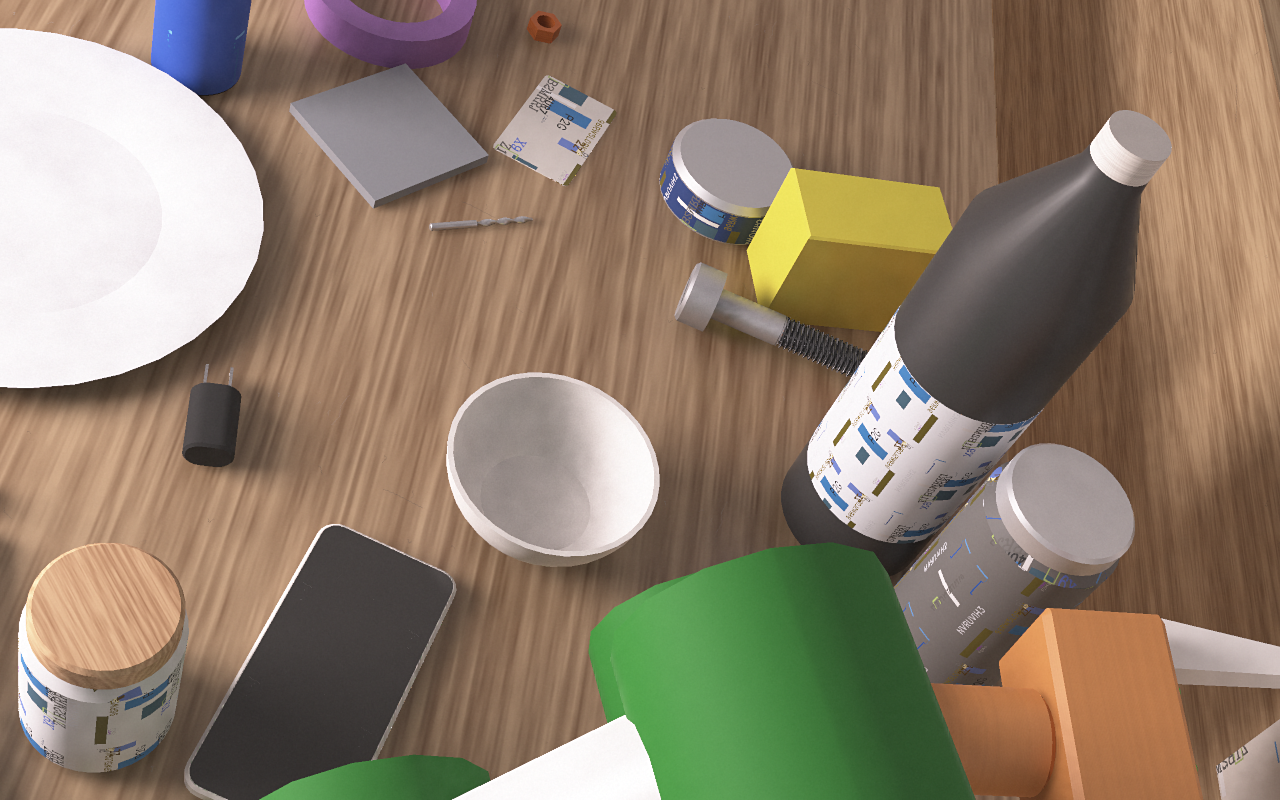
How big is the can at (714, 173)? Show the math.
Real size ~ 7.3 cm
Opposite edges: (670, 149), (770, 205)
Size in the image = sqrt((770 - 670)**2 + (205 - 149)**2) = 115 px
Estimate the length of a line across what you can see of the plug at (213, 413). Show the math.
Real size ~ 4.2 cm
Opposite edges: (206, 465), (217, 384)
Size in the image = sqrt((217 - 206)**2 + (465 - 384)**2) = 82 px
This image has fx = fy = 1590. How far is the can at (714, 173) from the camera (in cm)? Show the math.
Depth = focal length * real size / size in the image = 1590 * 7.3 / 115 = 100.9 cm
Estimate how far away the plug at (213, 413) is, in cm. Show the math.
Depth = focal length * real size / size in the image = 1590 * 4.2 / 82 = 81.4 cm
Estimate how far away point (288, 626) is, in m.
0.763
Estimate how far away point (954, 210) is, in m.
1.107
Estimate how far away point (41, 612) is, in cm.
63.7
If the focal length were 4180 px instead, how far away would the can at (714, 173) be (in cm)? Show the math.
Depth = focal length * real size / size in the image = 4180 * 7.3 / 115 = 265.3 cm
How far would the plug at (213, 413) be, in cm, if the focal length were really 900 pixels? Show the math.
Depth = focal length * real size / size in the image = 900 * 4.2 / 82 = 46.1 cm
